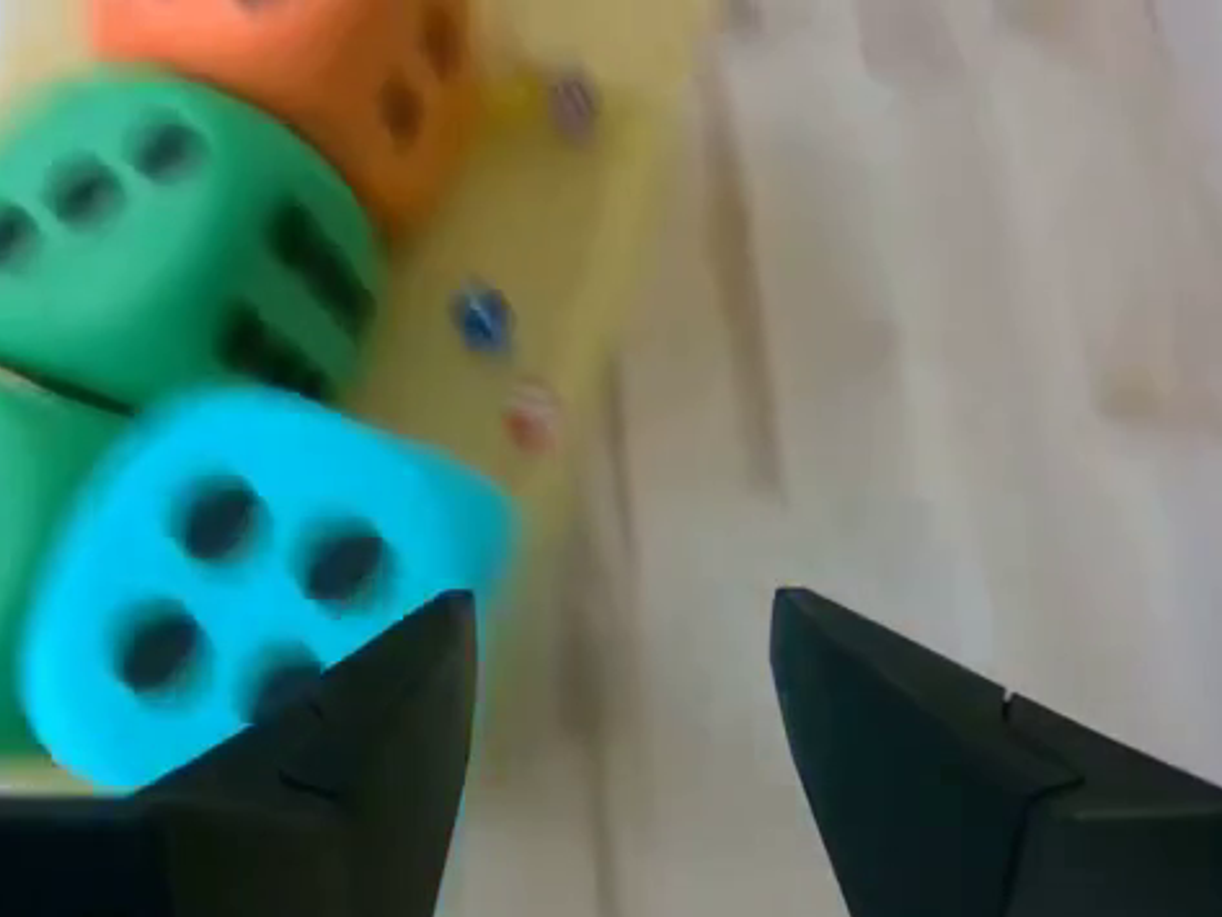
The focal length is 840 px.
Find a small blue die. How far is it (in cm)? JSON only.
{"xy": [269, 528], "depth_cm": 15.4}
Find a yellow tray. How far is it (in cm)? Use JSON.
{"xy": [538, 231], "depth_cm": 26.5}
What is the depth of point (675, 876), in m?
0.210
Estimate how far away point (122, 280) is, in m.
0.182
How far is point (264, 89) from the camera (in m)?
0.200
